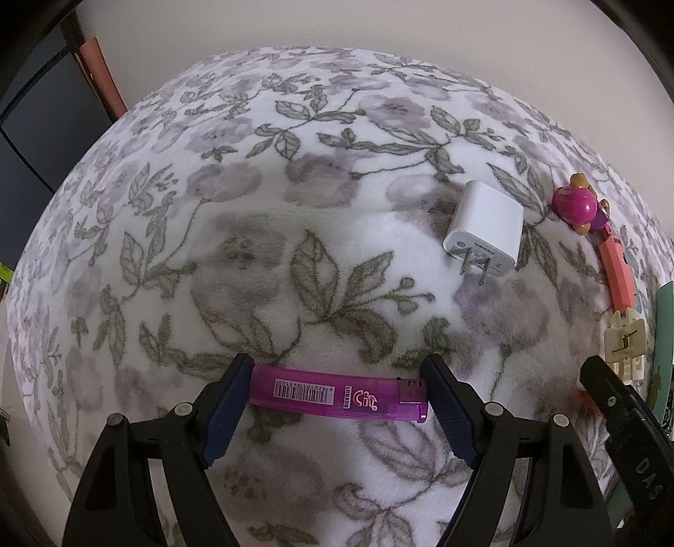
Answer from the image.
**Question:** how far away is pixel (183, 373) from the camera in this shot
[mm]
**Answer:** 121 mm

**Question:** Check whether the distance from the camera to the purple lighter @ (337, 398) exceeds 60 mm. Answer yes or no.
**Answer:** Yes

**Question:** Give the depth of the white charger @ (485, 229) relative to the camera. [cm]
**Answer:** 11.6 cm

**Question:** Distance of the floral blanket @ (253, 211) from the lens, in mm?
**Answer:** 157 mm

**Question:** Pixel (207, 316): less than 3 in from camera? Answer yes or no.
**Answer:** No

